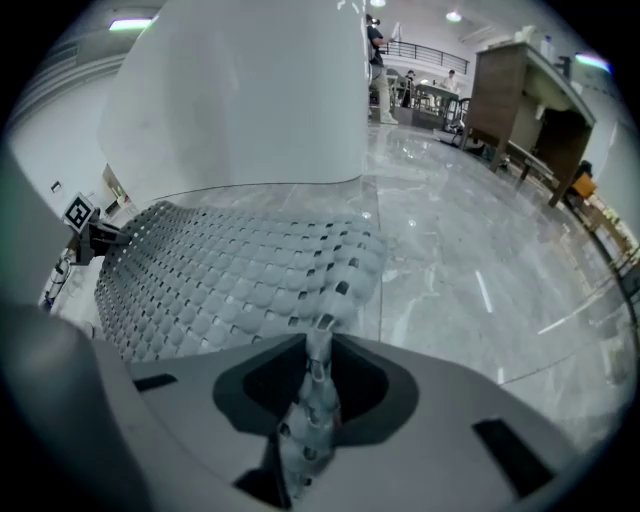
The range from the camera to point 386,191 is 28.2cm.
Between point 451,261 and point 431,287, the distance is 6.1cm.
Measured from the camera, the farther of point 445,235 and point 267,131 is point 267,131.
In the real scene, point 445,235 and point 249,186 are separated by 42.7cm, point to point.
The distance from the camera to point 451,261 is 16.8cm.
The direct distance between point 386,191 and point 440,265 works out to 18.9cm.
